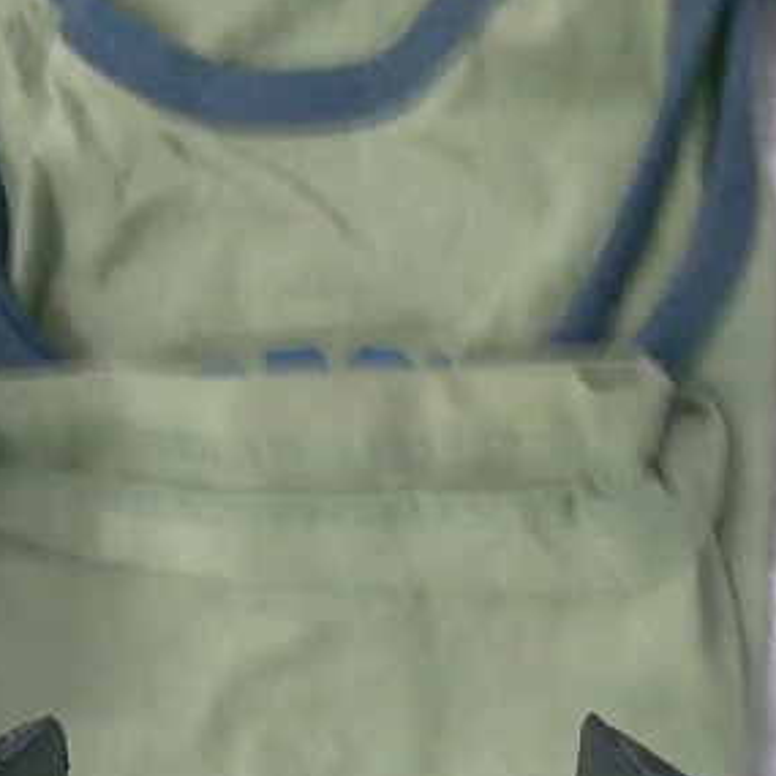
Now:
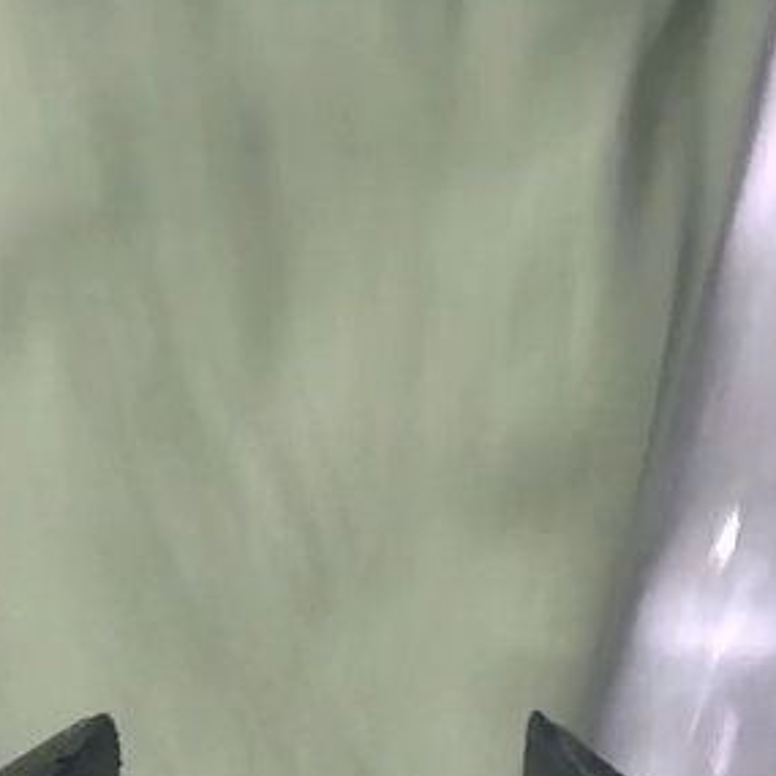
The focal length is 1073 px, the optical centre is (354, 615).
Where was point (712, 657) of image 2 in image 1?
out of view
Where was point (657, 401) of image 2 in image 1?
out of view
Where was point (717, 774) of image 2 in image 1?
out of view
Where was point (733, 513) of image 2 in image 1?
out of view
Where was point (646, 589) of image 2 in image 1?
out of view
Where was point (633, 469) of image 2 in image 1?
out of view
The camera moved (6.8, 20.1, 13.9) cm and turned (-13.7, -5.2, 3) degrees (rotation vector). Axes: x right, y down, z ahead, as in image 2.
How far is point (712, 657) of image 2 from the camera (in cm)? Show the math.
Match in image 1: out of view, so can't triangulate
Estimated depth ≈ 19.9 cm
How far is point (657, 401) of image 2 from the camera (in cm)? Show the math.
Match in image 1: out of view, so can't triangulate
Estimated depth ≈ 18.9 cm
